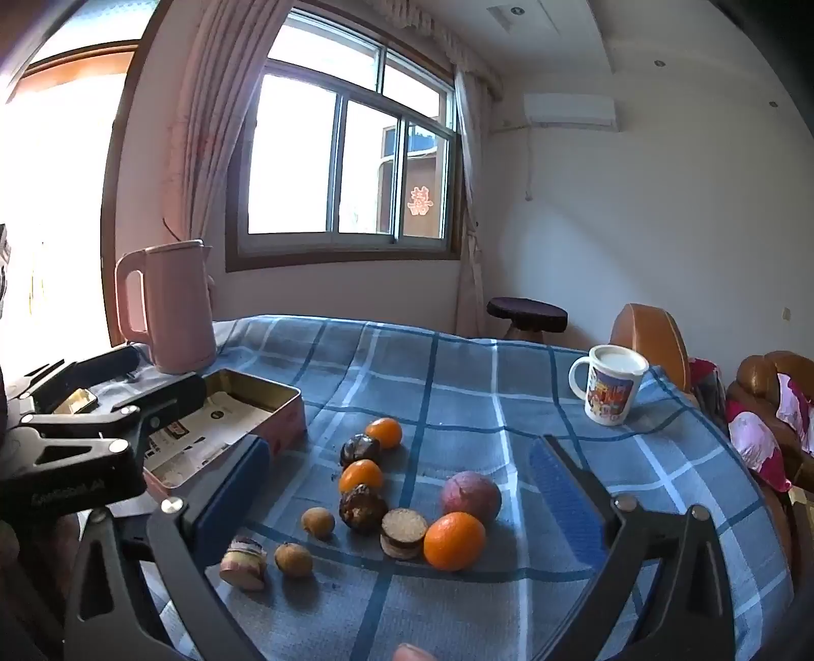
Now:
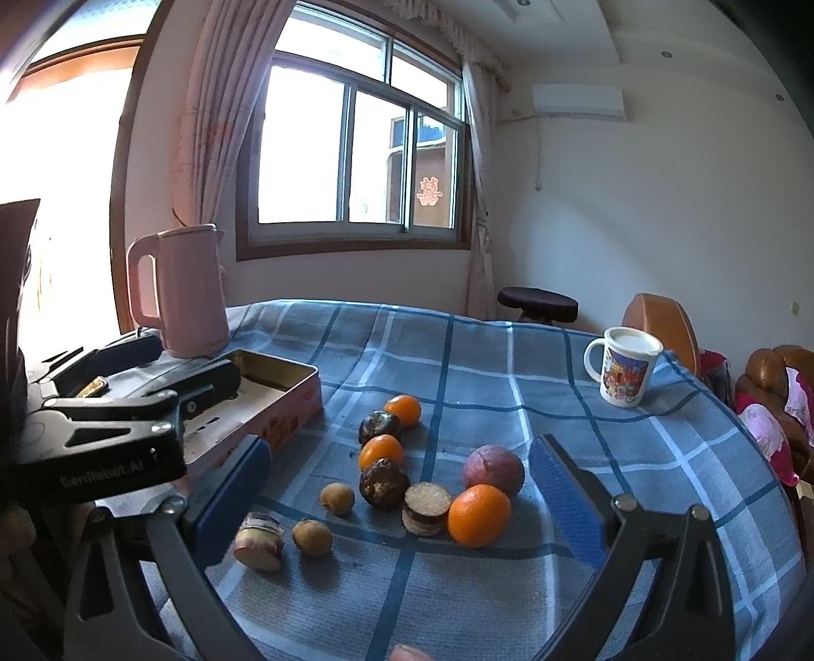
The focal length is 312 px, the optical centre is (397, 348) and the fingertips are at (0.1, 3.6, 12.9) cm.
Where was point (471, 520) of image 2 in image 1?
[446, 547]
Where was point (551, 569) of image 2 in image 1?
[525, 593]
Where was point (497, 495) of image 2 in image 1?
[471, 522]
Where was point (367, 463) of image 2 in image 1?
[347, 488]
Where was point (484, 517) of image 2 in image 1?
[458, 543]
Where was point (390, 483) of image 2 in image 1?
[368, 509]
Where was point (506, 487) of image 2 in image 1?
[481, 514]
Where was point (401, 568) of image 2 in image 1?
[379, 590]
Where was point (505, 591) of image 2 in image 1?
[478, 613]
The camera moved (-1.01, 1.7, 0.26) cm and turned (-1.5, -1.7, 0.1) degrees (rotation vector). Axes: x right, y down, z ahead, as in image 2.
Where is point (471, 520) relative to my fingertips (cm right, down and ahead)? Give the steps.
Same point in image 1: (446, 547)
Lens distortion: too large to triangulate
Estimated depth ≈ 17.6 cm
Right of the camera ≈ 4.8 cm
Down from the camera ≈ 11.2 cm
Offset = (right, down, depth) − fingertips = (4.8, 11.2, 17.6) − (0.1, 3.6, 12.9) = (4.7, 7.6, 4.7) cm
Between the fingers? no
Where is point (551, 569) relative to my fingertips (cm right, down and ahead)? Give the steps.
Same point in image 1: (525, 593)
Lens distortion: too large to triangulate
Estimated depth ≈ 15.7 cm
Right of the camera ≈ 10.7 cm
Down from the camera ≈ 15.4 cm
Offset = (right, down, depth) − fingertips = (10.7, 15.4, 15.7) − (0.1, 3.6, 12.9) = (10.6, 11.8, 2.8) cm
Between the fingers? no
